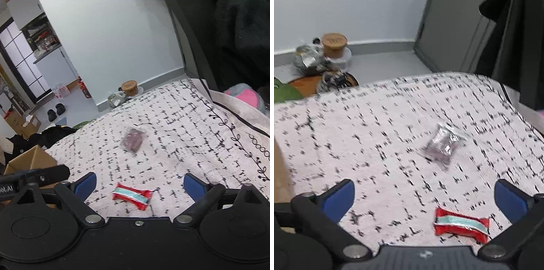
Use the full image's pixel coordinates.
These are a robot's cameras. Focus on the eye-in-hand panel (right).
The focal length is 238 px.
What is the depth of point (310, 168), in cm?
26.8
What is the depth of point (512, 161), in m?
0.35
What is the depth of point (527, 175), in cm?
32.0
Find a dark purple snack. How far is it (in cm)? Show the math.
Position in the image: (443, 144)
Edge pixels: (433, 161), (456, 127)
Apparent span = √((456 - 433)² + (161 - 127)²) = 41 px
Actual span ≈ 5.9 cm
Distance = focal length × actual span / apparent span = 238 × 5.9 / 41 = 34.2 cm
